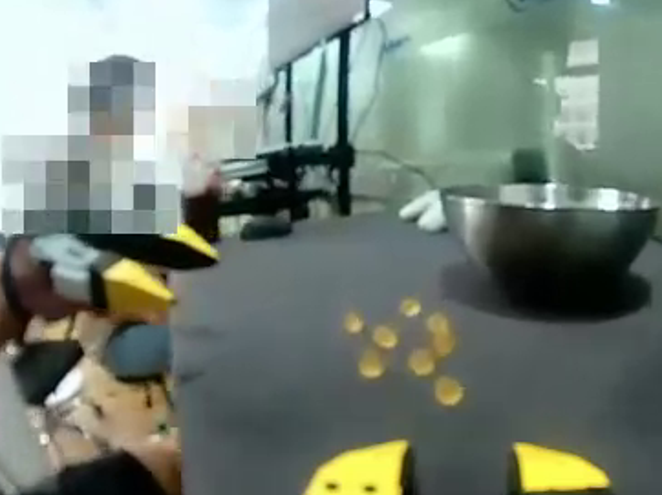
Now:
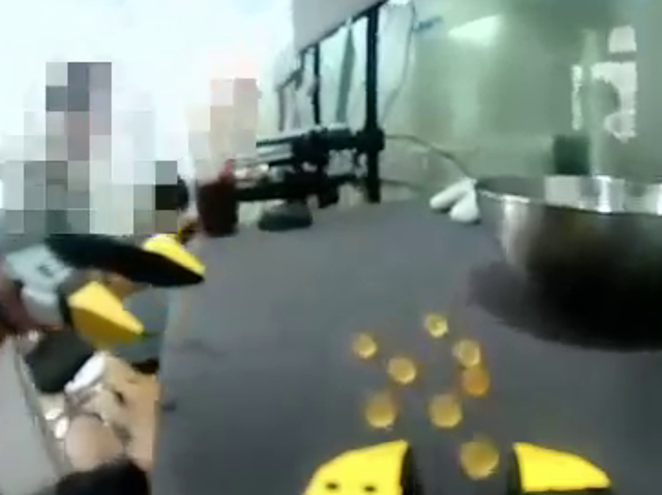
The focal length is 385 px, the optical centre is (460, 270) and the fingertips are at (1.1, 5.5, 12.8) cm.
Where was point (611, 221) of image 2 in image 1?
[555, 217]
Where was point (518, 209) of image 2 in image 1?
[476, 209]
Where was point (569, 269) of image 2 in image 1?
[523, 262]
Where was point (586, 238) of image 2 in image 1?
[535, 233]
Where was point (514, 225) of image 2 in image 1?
[474, 224]
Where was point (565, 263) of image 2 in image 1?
[520, 257]
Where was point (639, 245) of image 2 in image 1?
[578, 237]
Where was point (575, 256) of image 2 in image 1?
[527, 250]
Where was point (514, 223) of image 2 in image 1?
[474, 222]
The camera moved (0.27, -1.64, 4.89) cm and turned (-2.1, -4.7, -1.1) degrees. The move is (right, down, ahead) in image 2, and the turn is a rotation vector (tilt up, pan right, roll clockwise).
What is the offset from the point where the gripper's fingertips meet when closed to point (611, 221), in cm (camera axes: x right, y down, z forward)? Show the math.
Same point in image 1: (555, 217)
Lens distortion: too large to triangulate
Estimated depth ≈ 19.0 cm
Right of the camera ≈ 8.0 cm
Down from the camera ≈ -2.6 cm
Offset = (right, down, depth) - fingertips = (8.0, -2.6, 19.0) - (1.1, 5.5, 12.8) = (6.9, -8.1, 6.2) cm
If I closed now, would that point be between the fingertips? no
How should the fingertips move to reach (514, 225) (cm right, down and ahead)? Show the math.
Same point in image 1: (474, 224)
Lens distortion: small
Corrected for the turn = (474, 224) rotated by (2.1, 4.7, 1.1) degrees = (507, 210)
Shift in y = 210 - 225 = -15 px
Pixels from centre = 210 - 270 = -60 px
Depth = (focal length * move down - pixels from centre * move ahead) / shift = (385 * (-1.64) - (-60) * 4.89) / (-15) = (-631.4 - (-293.4)) / (-15) = -338 / (-15) = 22.5 cm
Right of the camera = (x - centre x) * depth / focal length = (514 - 460) * 22.5 / 385 = 3.2 cm
Down from the camera = (y - centre y) * depth / focal length = (225 - 270) * 22.5 / 385 = -2.6 cm
Offset = (right, down, depth) - fingertips = (3.2, -2.6, 22.5) - (1.1, 5.5, 12.8) = (2.1, -8.1, 9.7) cm
If I closed now, would that point be between the fingertips? no
